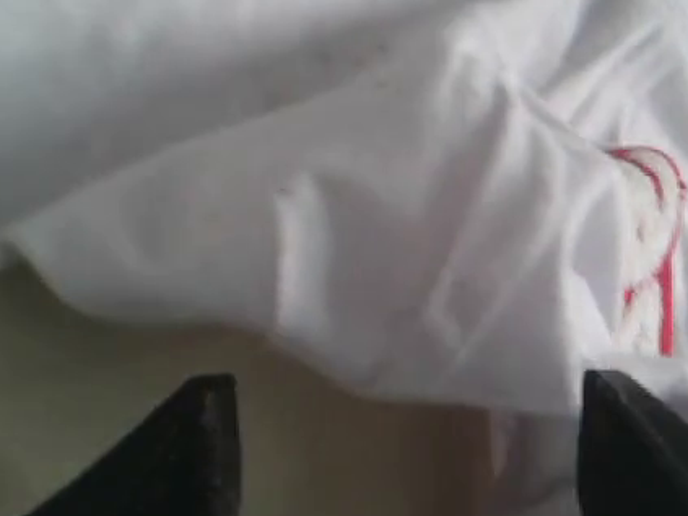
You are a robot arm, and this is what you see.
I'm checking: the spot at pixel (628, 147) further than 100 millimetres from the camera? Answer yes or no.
Yes
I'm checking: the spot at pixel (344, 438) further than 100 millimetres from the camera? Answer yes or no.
Yes
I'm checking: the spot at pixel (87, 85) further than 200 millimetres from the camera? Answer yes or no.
No
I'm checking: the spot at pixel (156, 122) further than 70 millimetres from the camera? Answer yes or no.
Yes
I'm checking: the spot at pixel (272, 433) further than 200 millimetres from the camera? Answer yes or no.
No
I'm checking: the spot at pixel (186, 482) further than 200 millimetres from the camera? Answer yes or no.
No
